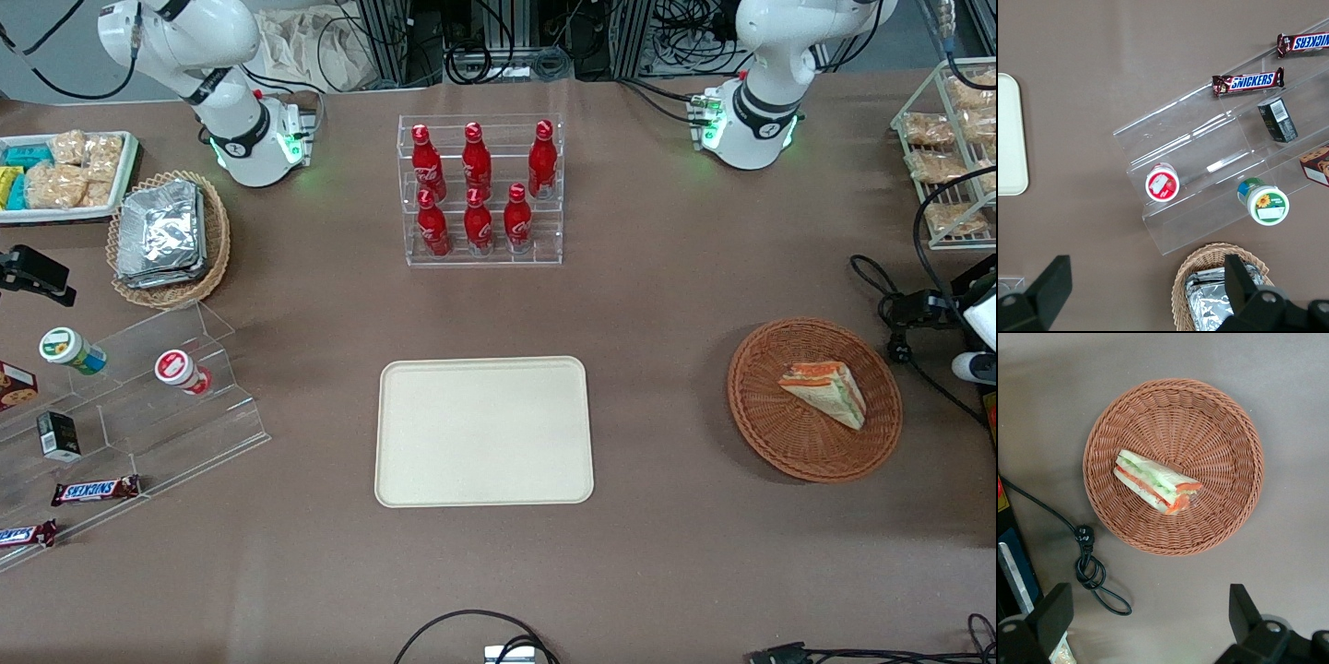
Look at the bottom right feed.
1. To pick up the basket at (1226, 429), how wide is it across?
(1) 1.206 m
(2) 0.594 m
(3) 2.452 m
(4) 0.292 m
4
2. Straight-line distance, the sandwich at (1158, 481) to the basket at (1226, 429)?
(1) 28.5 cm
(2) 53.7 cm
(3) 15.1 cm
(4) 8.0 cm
3
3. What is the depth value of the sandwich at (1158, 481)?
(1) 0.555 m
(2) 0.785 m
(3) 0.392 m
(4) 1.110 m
3
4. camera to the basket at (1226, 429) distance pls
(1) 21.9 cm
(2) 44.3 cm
2
